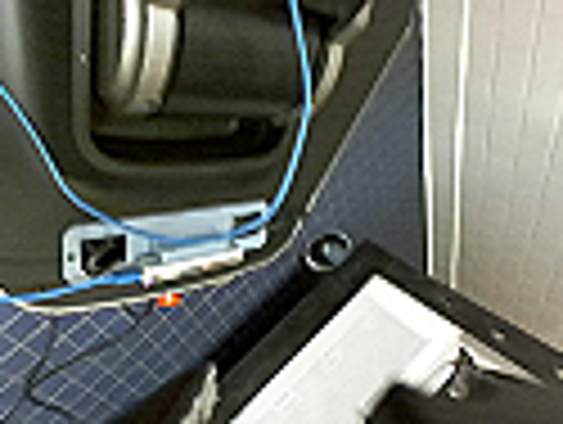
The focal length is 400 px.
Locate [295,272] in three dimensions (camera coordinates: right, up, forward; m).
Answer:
(0.038, -0.177, 1.171)

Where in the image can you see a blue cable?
(15,110)

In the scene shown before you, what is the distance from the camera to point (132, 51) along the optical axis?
236mm

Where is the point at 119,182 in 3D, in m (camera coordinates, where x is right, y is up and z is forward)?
(-0.135, 0.024, 0.330)

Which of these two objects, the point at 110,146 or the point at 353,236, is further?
the point at 353,236

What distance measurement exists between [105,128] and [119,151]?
0.035 metres

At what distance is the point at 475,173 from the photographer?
128.9cm

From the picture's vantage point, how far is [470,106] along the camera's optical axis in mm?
1144

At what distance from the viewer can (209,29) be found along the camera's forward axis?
25.2cm

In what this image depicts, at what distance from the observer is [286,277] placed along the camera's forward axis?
1148mm

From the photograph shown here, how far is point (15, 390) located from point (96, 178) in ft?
2.063

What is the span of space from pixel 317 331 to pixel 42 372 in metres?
0.561

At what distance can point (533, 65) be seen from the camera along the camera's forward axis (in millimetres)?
951

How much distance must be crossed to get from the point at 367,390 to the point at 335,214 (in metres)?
0.515

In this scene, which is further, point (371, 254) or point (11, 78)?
point (371, 254)

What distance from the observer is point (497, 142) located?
115.3 cm

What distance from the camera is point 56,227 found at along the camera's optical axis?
31.0 centimetres

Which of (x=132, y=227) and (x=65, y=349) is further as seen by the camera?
(x=65, y=349)
